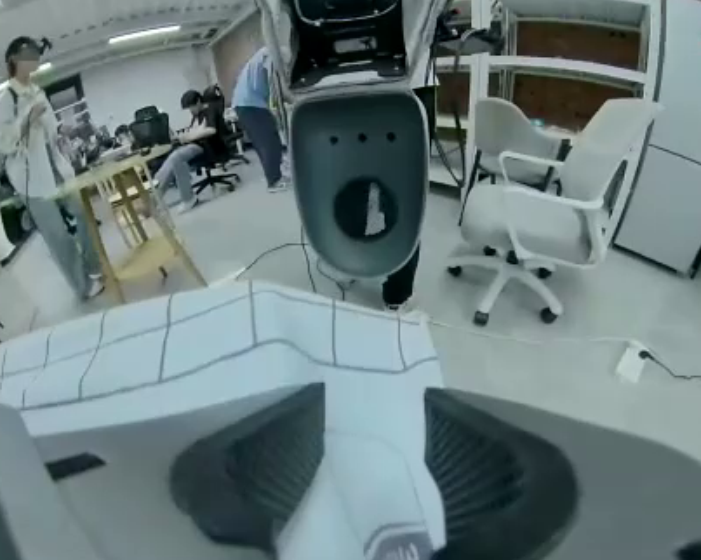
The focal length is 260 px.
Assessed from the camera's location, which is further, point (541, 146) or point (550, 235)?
point (541, 146)

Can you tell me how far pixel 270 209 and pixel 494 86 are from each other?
2040mm

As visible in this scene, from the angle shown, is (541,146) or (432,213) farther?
(432,213)

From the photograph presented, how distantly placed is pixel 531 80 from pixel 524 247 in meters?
1.751

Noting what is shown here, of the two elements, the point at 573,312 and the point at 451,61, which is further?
the point at 451,61

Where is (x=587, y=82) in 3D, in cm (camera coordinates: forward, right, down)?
(110.7, 160.6, -135.6)

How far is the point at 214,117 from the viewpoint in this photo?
7.251ft

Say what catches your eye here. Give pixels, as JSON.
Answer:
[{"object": "tall white machine", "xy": [348, 47]}, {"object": "label", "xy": [366, 515]}, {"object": "white office chair", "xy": [547, 202]}]

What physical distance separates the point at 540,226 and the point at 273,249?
4.374 feet

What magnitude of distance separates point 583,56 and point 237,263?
2625 millimetres

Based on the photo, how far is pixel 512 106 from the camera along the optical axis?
2.683 feet

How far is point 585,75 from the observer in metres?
0.993

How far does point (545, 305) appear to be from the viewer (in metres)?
0.940

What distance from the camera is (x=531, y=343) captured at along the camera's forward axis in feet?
2.691

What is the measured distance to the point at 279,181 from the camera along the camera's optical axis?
2.505m

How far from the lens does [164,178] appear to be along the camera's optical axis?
2.133 metres

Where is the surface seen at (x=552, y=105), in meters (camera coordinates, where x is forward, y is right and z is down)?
(1.374, 1.471, -1.288)

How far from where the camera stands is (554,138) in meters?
0.856
